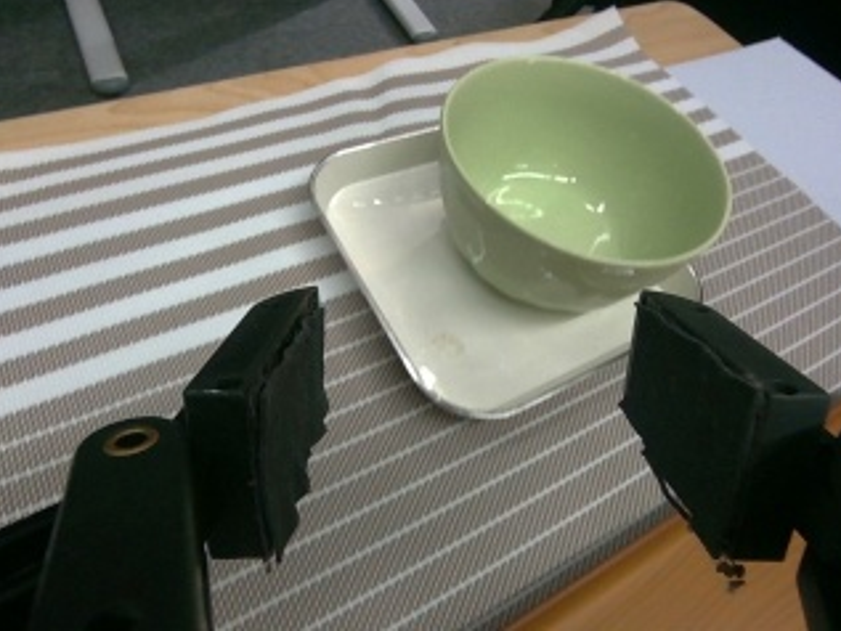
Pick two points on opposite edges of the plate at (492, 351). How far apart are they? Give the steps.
Actual span ~ 15.1 cm
Edge pixels: (317, 167), (571, 380)
Span in the image = sqrt((571 - 317)**2 + (380 - 167)**2) = 331 px
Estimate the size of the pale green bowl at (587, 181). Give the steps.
Actual span ~ 11.6 cm
Edge pixels: (441, 184), (728, 184)
Span in the image = 728 - 441 = 287 px
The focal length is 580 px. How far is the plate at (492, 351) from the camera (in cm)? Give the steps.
Depth = focal length * actual span / span in the image = 580 * 15.1 / 331 = 26.5 cm
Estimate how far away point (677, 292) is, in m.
0.28
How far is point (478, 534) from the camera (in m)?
0.20
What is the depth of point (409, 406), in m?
0.23
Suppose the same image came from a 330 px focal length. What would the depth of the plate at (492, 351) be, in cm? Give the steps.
Depth = focal length * actual span / span in the image = 330 * 15.1 / 331 = 15.1 cm
